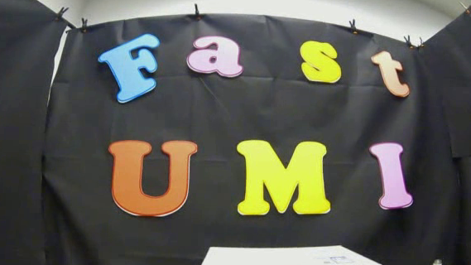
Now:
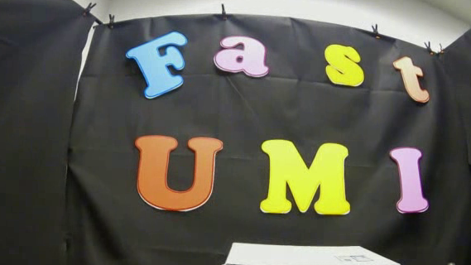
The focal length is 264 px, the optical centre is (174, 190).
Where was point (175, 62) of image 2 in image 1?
[148, 65]
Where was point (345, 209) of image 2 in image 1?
[325, 208]
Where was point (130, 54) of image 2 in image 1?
[102, 58]
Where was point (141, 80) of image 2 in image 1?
[114, 84]
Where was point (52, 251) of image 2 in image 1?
[31, 260]
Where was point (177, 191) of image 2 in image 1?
[152, 196]
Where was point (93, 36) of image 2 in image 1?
[65, 40]
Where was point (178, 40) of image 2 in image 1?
[150, 42]
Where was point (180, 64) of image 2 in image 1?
[152, 66]
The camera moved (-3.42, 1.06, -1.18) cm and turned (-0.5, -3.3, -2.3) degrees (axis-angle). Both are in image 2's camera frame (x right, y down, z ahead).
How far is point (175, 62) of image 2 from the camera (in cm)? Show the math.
In image 1: (148, 65)
Lens distortion: too large to triangulate
Depth ≈ 100.2 cm
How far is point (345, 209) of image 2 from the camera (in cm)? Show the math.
In image 1: (325, 208)
Lens distortion: too large to triangulate
Depth ≈ 81.4 cm
